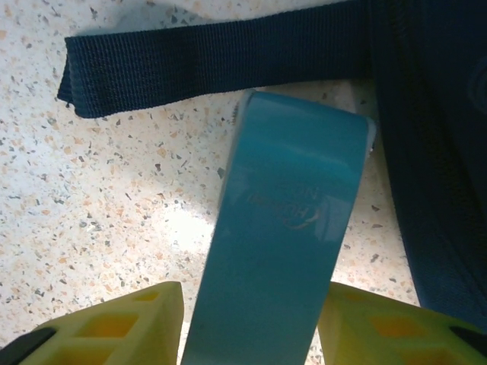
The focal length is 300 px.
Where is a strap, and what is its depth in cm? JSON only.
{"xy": [205, 57], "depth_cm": 10.8}
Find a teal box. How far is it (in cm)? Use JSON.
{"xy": [289, 228], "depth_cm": 7.0}
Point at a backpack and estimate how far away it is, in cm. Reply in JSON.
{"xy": [434, 152], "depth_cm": 10.0}
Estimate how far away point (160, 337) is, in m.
0.07
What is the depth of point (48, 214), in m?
0.14
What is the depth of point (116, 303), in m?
0.07
